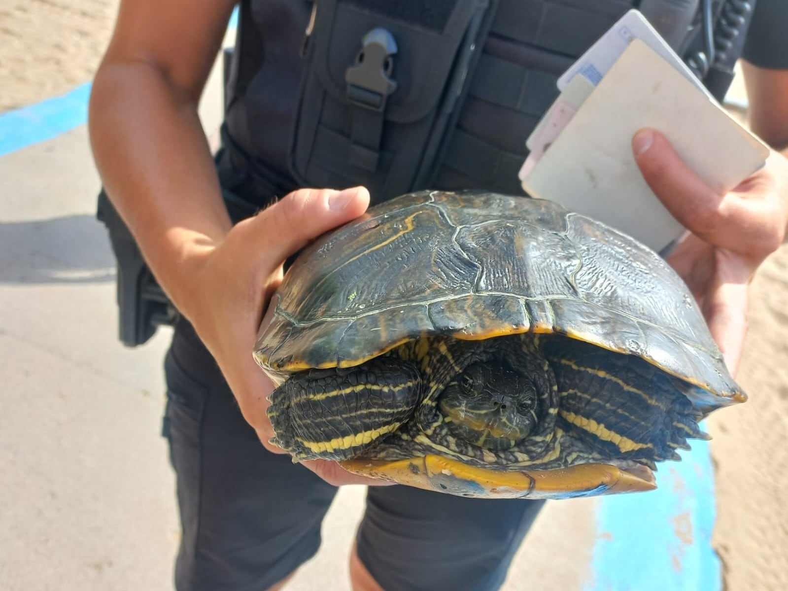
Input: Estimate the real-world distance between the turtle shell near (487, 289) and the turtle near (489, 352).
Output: 38 mm
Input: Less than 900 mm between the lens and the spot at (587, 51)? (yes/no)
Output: yes
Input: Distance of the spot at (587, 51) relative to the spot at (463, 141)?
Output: 69 mm
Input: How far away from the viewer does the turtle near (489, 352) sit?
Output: 341 mm
